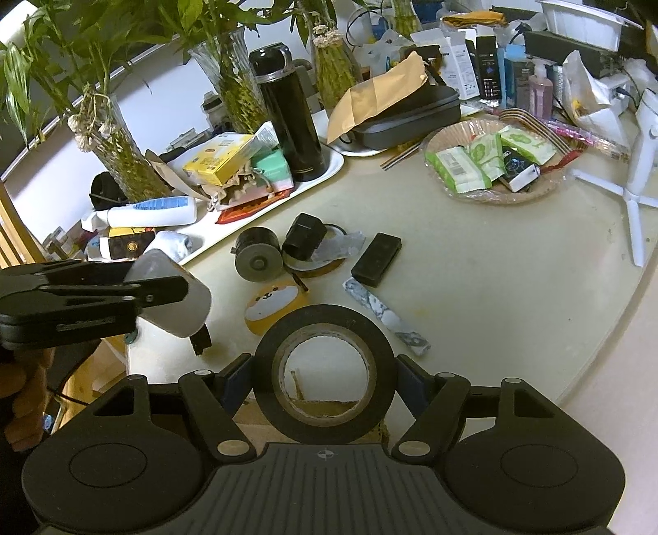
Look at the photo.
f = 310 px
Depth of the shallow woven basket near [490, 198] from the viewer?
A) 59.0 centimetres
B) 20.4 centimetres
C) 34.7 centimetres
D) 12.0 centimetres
C

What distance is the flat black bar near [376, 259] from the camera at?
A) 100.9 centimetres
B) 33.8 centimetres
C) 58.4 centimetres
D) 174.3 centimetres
B

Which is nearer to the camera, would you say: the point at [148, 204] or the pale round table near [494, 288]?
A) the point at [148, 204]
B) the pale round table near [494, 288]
B

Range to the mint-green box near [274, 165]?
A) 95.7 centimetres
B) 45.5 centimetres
B

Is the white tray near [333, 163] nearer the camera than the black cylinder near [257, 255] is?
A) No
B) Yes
A

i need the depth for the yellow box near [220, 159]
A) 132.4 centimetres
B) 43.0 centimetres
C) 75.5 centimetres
B

